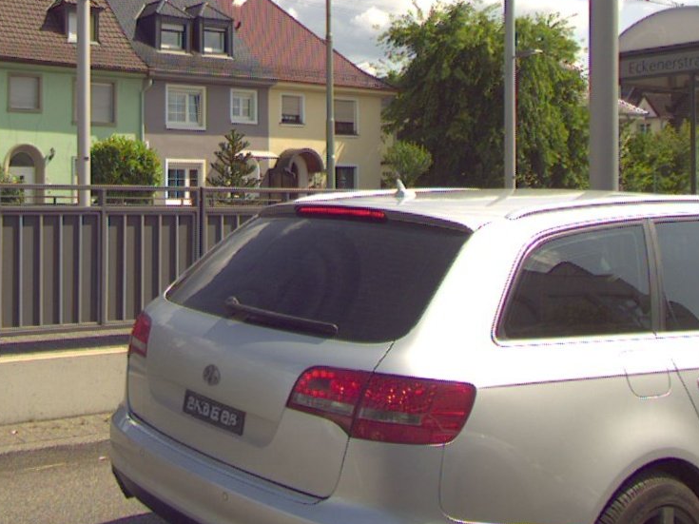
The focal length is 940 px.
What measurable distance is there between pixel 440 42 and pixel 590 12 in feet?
112

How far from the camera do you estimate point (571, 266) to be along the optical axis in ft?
15.4

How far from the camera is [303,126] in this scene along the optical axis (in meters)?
40.8

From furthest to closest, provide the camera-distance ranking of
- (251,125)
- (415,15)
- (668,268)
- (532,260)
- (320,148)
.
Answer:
(415,15), (320,148), (251,125), (532,260), (668,268)

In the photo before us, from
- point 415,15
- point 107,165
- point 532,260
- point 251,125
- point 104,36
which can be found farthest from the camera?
point 415,15

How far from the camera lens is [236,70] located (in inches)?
1476

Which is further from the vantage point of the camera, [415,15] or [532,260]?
[415,15]

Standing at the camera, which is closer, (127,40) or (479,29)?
(127,40)

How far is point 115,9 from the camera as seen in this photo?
36.6m

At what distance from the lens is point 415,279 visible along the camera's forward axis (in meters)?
2.82

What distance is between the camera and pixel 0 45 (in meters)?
30.5

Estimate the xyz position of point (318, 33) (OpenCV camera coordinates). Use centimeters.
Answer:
(-147, -1027, 4415)

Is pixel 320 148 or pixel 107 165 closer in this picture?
pixel 107 165

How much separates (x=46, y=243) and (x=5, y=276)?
299 millimetres

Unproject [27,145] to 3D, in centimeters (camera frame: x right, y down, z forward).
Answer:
(-1146, -394, 3202)

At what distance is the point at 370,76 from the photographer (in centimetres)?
4297

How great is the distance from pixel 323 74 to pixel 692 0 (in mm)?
25966

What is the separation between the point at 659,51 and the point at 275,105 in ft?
95.8

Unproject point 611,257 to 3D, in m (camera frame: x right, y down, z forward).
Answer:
(0.80, -0.02, 3.23)

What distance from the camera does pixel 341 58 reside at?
43421 millimetres

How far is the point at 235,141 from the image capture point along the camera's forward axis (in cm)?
3438

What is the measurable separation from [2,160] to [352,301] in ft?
100

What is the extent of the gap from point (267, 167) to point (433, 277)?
36995mm
